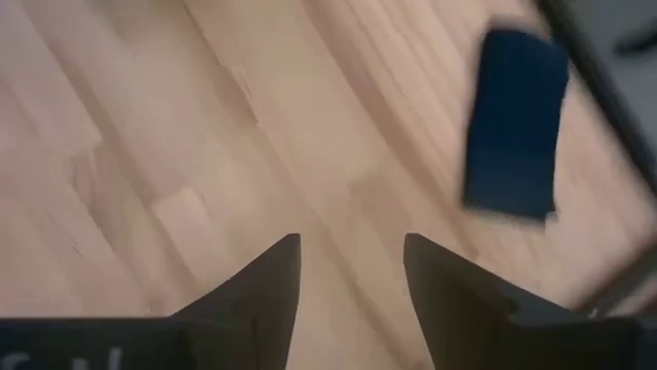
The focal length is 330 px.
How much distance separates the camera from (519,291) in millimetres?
67

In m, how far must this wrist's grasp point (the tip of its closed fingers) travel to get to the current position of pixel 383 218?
0.262

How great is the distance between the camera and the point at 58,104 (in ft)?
1.064

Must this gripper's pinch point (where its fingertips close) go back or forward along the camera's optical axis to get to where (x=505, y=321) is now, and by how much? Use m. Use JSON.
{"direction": "back", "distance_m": 0.052}

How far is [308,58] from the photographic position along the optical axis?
37.2cm

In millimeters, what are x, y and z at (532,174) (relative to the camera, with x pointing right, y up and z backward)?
(243, 15, -387)

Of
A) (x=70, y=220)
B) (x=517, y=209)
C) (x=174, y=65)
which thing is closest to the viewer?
(x=70, y=220)

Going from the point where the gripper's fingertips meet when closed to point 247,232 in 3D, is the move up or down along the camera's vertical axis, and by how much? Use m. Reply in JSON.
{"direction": "down", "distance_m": 0.028}

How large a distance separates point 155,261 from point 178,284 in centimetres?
3.1

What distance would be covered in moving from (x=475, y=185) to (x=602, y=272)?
20.3 cm

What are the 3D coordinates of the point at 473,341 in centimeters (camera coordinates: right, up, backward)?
(3.0, -3.2, -6.8)

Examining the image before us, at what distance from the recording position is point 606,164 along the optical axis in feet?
1.385

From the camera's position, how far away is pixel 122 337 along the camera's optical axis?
34 mm

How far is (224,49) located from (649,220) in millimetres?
564

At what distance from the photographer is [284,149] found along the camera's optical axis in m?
0.355

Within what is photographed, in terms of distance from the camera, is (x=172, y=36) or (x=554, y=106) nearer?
(x=172, y=36)

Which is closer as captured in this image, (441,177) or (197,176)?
(197,176)

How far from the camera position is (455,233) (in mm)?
378

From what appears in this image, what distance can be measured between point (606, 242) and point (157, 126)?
54.3cm

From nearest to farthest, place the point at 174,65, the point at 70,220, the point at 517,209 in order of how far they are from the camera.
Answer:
the point at 70,220
the point at 174,65
the point at 517,209

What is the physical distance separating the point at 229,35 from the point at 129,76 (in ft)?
0.365

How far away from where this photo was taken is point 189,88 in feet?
1.135

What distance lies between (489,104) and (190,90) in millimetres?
336

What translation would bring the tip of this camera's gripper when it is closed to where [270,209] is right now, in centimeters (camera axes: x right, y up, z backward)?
(-6.8, -0.4, -23.7)

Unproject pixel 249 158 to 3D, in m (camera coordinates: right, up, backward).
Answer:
(-0.079, 0.030, -0.348)

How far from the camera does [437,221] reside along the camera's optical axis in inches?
14.79
